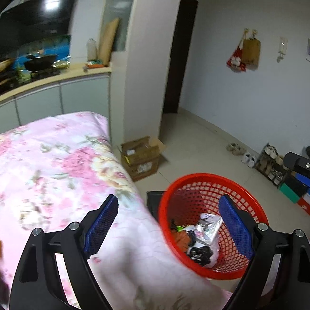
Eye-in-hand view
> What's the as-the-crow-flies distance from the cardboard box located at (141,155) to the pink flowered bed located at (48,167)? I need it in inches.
32
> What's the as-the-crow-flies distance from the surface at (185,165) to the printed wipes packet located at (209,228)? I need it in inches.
42
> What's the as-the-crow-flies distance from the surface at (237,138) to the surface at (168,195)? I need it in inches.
72
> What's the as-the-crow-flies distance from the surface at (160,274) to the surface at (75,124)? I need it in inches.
16
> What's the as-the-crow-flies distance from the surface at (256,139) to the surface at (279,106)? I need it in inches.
20
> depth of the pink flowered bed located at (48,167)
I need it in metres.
0.22
